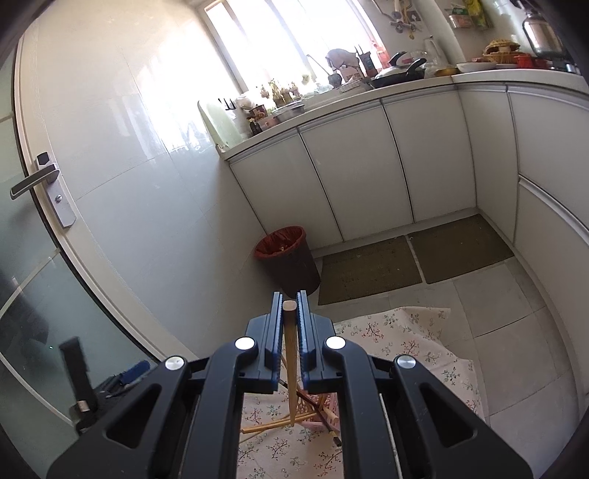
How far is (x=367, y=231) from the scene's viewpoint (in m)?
1.176

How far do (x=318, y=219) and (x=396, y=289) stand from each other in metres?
0.535

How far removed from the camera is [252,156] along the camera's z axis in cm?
105.3

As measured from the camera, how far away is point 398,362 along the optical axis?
2.49 inches

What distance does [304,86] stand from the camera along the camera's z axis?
51.46 inches

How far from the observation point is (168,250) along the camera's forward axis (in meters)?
0.666

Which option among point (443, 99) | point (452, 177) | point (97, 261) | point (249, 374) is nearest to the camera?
point (249, 374)

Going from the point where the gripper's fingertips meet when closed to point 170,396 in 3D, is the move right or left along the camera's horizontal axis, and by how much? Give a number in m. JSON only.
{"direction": "left", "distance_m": 0.036}

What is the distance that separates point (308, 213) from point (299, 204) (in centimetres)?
7.0

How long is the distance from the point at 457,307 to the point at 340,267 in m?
0.659

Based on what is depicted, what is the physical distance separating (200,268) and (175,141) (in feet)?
1.721

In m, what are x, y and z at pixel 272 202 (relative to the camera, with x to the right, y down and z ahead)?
(-0.097, -0.215, 1.184)

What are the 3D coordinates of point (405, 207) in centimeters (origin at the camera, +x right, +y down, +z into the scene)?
(58.7, -18.2, 104.7)

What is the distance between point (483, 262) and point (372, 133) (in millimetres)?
774

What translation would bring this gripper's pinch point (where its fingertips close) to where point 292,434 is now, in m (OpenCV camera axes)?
(0.002, 0.378, 0.235)

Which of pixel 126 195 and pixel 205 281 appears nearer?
pixel 126 195

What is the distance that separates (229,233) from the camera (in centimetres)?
99.8

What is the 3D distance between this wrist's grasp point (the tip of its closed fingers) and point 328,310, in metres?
0.917

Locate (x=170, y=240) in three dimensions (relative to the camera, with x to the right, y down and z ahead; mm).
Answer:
(-399, -12, 683)

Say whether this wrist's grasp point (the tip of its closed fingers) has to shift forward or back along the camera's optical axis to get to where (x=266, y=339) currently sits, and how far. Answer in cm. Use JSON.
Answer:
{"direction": "back", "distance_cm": 4.5}

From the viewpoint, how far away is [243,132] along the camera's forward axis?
1303mm

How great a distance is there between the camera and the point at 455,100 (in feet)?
2.197

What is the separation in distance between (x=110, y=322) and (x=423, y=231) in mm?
1381

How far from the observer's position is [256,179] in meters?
1.123

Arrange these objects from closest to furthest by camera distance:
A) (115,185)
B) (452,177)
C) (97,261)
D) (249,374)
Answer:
(249,374) < (97,261) < (115,185) < (452,177)

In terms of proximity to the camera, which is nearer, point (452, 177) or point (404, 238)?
point (452, 177)

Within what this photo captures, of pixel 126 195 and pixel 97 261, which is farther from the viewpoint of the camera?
pixel 126 195
